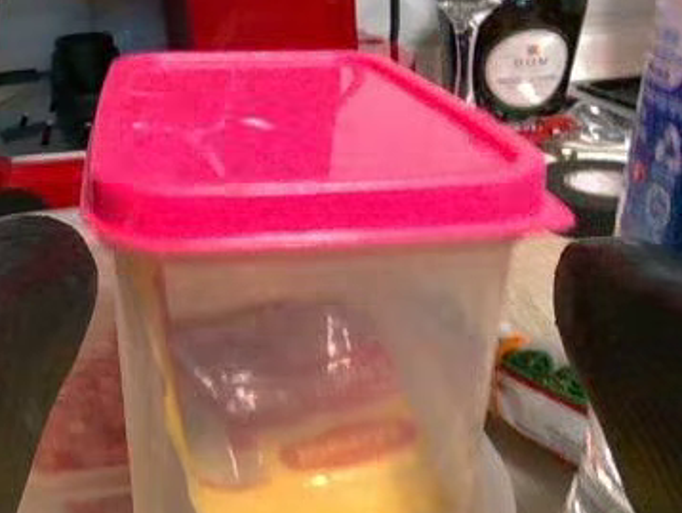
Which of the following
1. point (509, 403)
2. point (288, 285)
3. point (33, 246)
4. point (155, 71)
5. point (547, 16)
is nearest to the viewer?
point (33, 246)

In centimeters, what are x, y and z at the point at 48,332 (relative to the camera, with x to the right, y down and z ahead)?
(-3.3, 0.9, 8.7)

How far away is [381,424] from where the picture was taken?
0.13 meters

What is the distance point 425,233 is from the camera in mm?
105

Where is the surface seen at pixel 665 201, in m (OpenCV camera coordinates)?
(0.048, -0.008, 0.120)

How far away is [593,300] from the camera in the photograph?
9.8cm

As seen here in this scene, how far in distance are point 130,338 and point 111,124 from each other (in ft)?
0.14

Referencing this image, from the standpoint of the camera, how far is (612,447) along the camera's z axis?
0.10 metres

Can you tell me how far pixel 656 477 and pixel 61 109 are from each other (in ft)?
1.50

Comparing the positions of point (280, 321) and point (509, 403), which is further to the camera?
point (509, 403)

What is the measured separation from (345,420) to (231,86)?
2.91 inches

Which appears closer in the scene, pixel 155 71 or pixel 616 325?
pixel 616 325

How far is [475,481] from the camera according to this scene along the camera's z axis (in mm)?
145

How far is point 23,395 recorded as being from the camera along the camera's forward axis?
7.8cm

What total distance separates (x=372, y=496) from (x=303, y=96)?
0.08 m

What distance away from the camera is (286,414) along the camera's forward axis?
0.13 meters

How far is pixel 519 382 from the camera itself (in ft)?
0.75

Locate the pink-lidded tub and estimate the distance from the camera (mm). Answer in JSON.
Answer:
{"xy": [301, 300], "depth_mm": 114}
